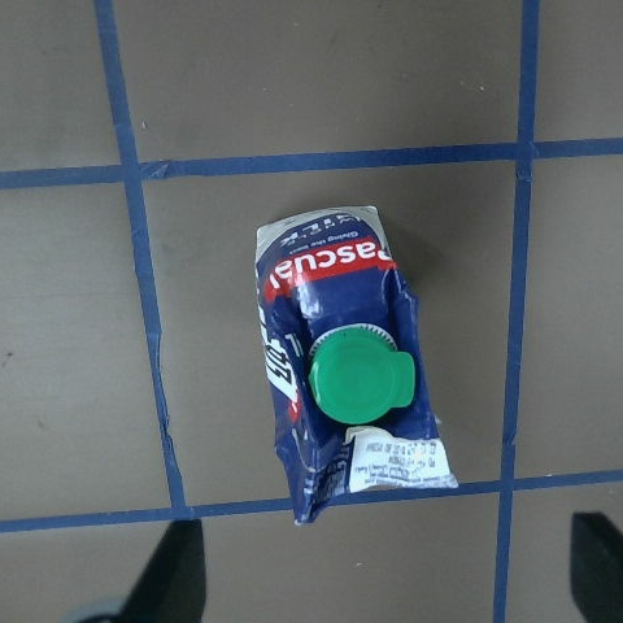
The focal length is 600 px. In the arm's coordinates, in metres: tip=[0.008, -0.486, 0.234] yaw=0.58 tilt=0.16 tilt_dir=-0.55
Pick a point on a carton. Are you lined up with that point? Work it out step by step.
Carton: pixel (344, 391)
Going straight down, the gripper lands at: (363, 442)
Offset right in the image: about -0.006 m
Offset up in the image: about 0.020 m
Image right, in the arm's axes = (cos(yaw), sin(yaw)) = (cos(0.58), sin(0.58)) = (0.836, 0.548)
Image up, in the arm's axes = (-sin(yaw), cos(yaw)) = (-0.548, 0.836)
Move = offset right * image right + offset up * image up = -0.006 * (0.836, 0.548) + 0.020 * (-0.548, 0.836) = (-0.016, 0.013) m
Goal = tip + move = (0.008, -0.486) + (-0.016, 0.013) = (-0.008, -0.473) m
Distance to move = sqrt((-0.016)^2 + 0.013^2) = 0.021 m
Lined up (within 0.02 m)? 0.021 >= 0.02, so no
